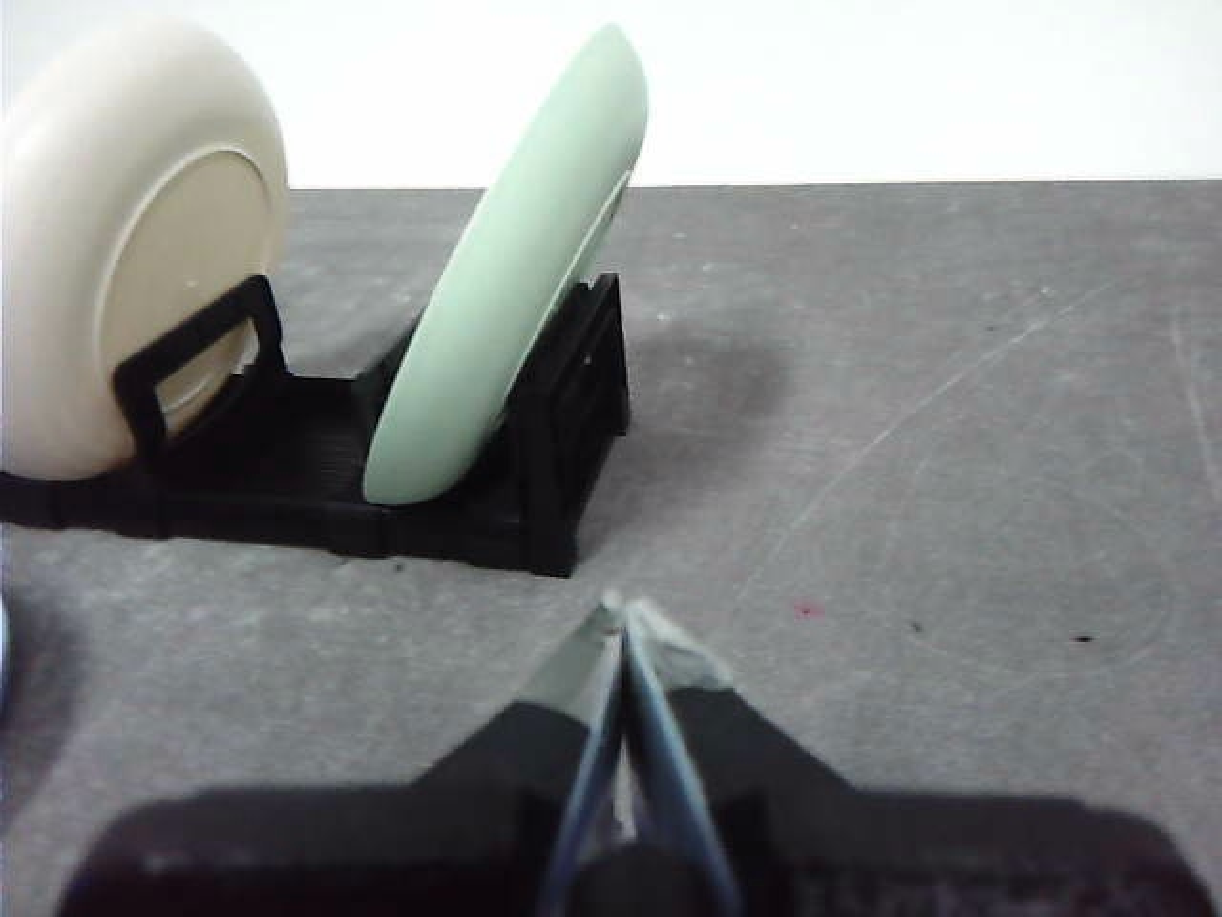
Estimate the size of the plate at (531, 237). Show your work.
Real size ≈ 17.2 cm
Edges: (385, 503), (634, 54)
Apparent size = √((634 − 385)² + (503 − 54)²) = 513 px
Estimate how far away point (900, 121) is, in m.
0.69
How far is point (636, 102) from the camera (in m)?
0.28
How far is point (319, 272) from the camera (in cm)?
62.8
